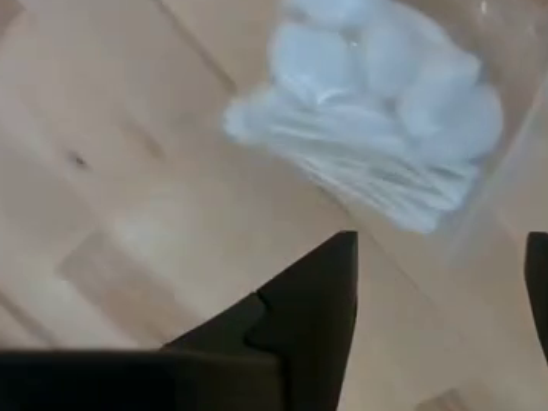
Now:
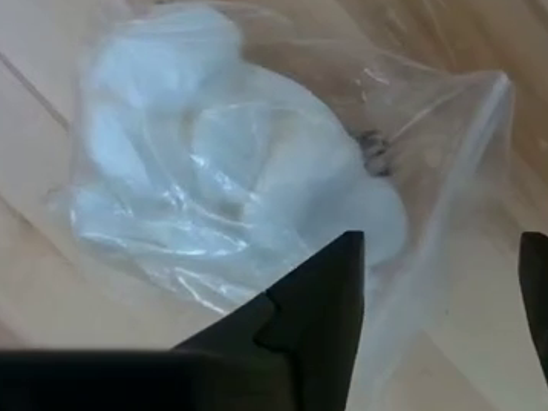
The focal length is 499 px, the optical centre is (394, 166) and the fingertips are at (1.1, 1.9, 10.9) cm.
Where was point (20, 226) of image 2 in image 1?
[149, 154]
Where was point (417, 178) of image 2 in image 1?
[515, 88]
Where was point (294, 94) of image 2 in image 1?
[425, 24]
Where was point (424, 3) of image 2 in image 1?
out of view
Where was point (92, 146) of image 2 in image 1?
[276, 56]
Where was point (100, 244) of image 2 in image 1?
[256, 146]
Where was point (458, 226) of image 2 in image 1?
[544, 129]
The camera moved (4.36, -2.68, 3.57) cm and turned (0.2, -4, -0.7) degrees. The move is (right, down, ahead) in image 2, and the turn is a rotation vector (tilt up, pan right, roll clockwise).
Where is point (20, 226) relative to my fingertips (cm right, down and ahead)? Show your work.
Match in image 1: (149, 154)
Lens distortion: small
With the camera's turn undone = (149, 154) rotated by (-0.2, 4, 0.7) degrees = (191, 153)
Disparity in x = 191 - 20 = 171 px
Pixels from centre = 191 - 394 = -203 px
Depth = (focal length * move right - pixels from centre * move ahead) / disparity = (499 * 4.36 - (-203) * 3.57) / 171 = (2175.64 - (-724.71)) / 171 = 2900.35 / 171 = 17.0 cm
Right of the camera ~ -12.9 cm
Down from the camera ~ 2.1 cm
Offset = (right, down, depth) - fingertips = (-12.9, 2.1, 17.0) - (1.1, 1.9, 10.9) = (-14.0, 0.2, 6.1) cm
Would the fingertips close on that exact spot? no
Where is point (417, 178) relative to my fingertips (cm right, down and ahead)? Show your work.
Match in image 1: (515, 88)
Lens distortion: small
With the camera's turn undone = (515, 88) rotated by (-0.2, 4, 0.7) degrees = (553, 90)
Disparity in x = 553 - 417 = 136 px
Pixels from centre = 553 - 394 = 159 px
Depth = (focal length * move right - pixels from centre * move ahead) / disparity = (499 * 4.36 - 159 * 3.57) / 136 = (2175.64 - 567.63) / 136 = 1608.01 / 136 = 11.8 cm
Right of the camera = (x - centre x) * depth / focal length = (417 - 394) * 11.8 / 499 = 0.5 cm
Down from the camera = (y - centre y) * depth / focal length = (178 - 166) * 11.8 / 499 = 0.3 cm
Offset = (right, down, depth) - fingertips = (0.5, 0.3, 11.8) - (1.1, 1.9, 10.9) = (-0.6, -1.6, 0.9) cm
Would the fingertips close on that exact spot? maybe
